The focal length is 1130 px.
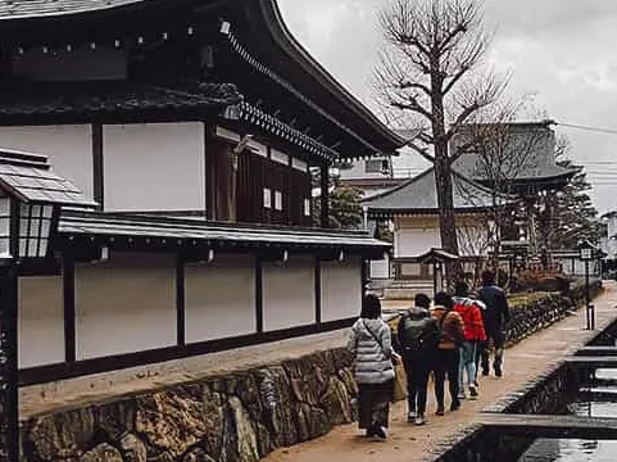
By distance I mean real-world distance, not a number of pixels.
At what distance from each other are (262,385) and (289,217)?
18.0ft

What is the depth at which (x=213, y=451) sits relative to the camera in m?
11.0

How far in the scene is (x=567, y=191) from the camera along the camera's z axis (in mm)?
56464

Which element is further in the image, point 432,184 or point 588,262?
point 588,262

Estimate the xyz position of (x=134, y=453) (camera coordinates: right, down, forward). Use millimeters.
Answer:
(-1484, 1896, 9556)

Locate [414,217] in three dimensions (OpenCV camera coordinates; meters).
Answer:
(4.14, -0.51, 43.71)

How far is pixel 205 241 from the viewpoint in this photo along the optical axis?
11.3 m

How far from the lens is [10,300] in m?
5.94

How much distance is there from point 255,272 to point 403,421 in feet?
9.00

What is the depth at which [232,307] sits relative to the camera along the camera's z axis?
44.1ft

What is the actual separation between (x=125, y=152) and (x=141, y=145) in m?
0.20

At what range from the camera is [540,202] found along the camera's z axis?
49.1 metres

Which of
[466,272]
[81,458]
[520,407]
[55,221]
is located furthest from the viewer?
[466,272]

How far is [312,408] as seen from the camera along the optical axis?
1402cm

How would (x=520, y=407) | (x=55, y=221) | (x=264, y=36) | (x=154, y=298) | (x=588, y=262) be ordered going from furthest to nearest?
(x=588, y=262)
(x=520, y=407)
(x=264, y=36)
(x=154, y=298)
(x=55, y=221)

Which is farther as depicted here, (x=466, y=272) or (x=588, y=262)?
(x=588, y=262)

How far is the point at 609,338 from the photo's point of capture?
2966cm

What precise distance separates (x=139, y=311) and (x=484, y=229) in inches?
1223

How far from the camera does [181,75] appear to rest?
12.6 metres

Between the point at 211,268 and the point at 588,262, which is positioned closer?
the point at 211,268

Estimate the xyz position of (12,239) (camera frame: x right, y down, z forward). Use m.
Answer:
(-1.54, 0.05, 5.89)

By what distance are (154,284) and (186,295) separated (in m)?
0.78

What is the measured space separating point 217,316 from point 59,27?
3.66 metres
